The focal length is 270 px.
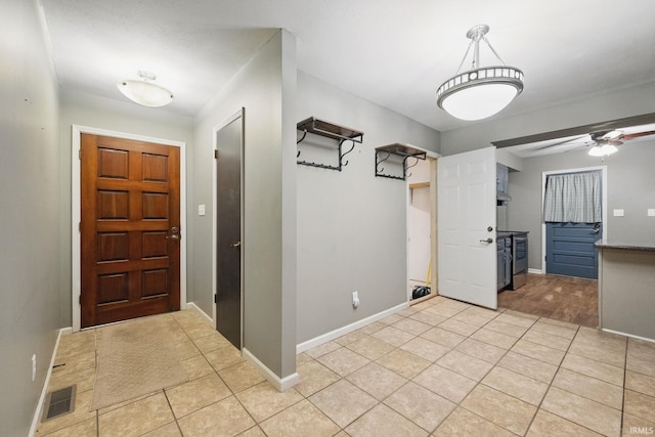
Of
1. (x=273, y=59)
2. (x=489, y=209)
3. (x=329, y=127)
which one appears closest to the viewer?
(x=273, y=59)

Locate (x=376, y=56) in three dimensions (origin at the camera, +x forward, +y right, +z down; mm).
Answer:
(2268, 406, -1352)

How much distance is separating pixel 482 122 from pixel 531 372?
9.95 feet

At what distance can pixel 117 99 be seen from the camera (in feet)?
9.97

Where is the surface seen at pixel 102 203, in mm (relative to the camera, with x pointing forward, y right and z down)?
(2973, -2462, -168)

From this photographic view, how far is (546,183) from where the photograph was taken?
573 centimetres

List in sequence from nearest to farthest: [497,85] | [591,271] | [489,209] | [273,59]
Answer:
[497,85], [273,59], [489,209], [591,271]

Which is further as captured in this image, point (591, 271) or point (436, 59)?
point (591, 271)

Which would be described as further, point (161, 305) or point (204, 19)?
point (161, 305)

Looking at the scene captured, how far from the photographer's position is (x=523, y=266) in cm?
514

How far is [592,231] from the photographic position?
520 centimetres

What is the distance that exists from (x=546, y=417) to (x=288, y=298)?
1.73m

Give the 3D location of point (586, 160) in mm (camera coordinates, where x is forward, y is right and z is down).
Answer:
(5199, 4973, -1118)

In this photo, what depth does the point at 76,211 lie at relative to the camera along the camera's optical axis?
2.82 meters

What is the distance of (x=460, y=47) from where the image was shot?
2.12m

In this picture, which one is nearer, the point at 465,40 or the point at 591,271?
the point at 465,40

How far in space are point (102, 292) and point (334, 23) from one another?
3.48 m

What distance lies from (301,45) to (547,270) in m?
6.54

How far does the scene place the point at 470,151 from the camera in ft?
12.1

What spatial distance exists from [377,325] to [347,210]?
1.32 metres

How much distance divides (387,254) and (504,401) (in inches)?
68.5

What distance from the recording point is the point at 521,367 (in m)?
2.15

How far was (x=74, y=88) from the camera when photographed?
278cm
